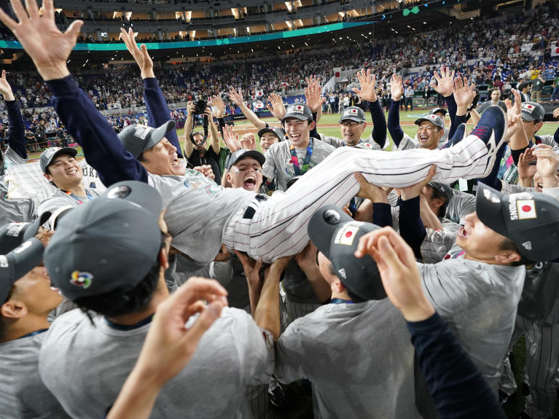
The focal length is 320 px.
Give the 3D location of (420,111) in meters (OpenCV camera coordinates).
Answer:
(9.11, -6.36, 20.39)

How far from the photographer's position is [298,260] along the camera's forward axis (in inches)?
103

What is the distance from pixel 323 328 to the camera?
1679mm

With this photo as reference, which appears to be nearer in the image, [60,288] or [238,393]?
[60,288]

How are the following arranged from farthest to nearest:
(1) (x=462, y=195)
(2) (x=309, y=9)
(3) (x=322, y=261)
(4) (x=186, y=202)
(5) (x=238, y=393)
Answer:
(2) (x=309, y=9) → (1) (x=462, y=195) → (4) (x=186, y=202) → (3) (x=322, y=261) → (5) (x=238, y=393)

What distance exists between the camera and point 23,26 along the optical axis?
1.74 m

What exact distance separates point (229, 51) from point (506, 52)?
3257cm

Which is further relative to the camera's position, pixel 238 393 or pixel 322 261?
pixel 322 261

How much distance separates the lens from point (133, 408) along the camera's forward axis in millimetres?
982

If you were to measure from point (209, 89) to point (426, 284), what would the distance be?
43.5 meters

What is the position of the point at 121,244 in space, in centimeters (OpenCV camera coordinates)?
(-57, 13, 119)

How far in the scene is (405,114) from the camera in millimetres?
19307

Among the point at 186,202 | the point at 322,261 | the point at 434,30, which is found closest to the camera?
the point at 322,261

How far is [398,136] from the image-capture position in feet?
18.3

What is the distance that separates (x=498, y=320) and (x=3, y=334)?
2648 millimetres

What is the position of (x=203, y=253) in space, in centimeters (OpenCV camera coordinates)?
(-57, 33, 246)

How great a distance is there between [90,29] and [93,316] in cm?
4674

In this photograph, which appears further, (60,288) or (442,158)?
(442,158)

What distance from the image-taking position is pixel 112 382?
52.3 inches

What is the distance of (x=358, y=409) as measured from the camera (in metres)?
1.79

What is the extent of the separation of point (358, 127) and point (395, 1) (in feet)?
144

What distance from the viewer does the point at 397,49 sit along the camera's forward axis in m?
36.2

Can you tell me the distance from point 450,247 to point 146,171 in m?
2.43
